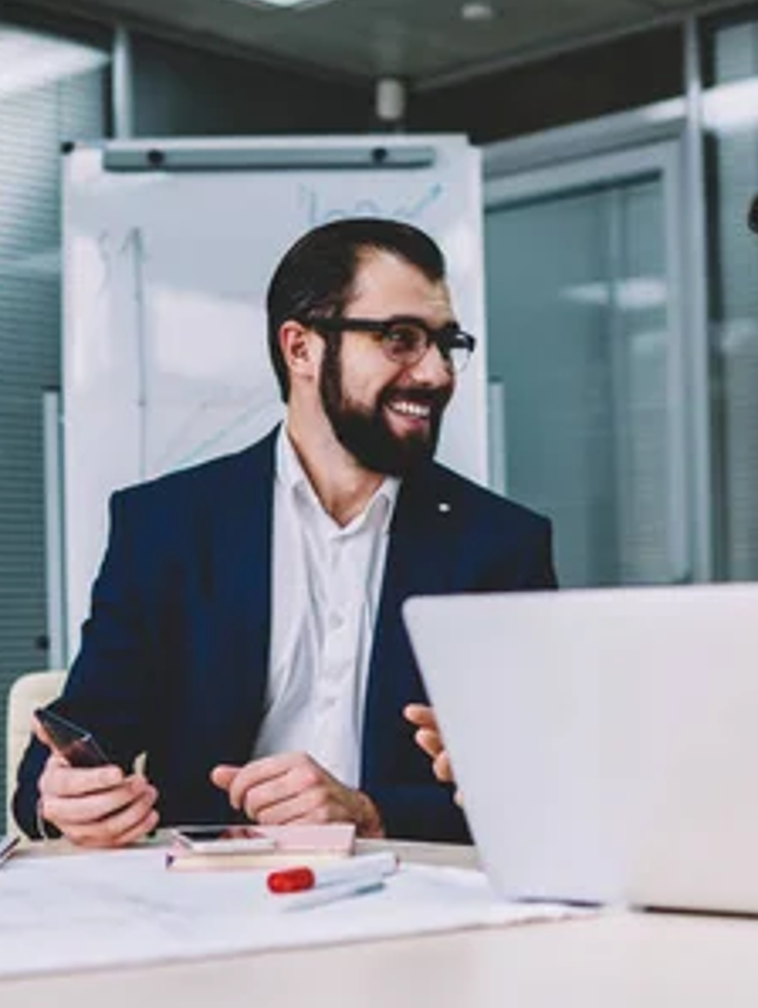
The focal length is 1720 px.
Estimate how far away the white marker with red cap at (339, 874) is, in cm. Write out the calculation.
Edges: (266, 884), (397, 864)
Real size across the line of sight ≈ 10.7 cm
Size in the image = √((397 - 266)² + (884 - 864)²) = 133 px
Distance = focal length × real size / size in the image = 1720 × 10.7 / 133 = 138.4 cm
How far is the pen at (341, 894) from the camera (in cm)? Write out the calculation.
Edges: (282, 908), (387, 880)
Real size across the line of sight ≈ 8.3 cm
Size in the image = √((387 - 282)² + (908 - 880)²) = 109 px
Distance = focal length × real size / size in the image = 1720 × 8.3 / 109 = 131.0 cm
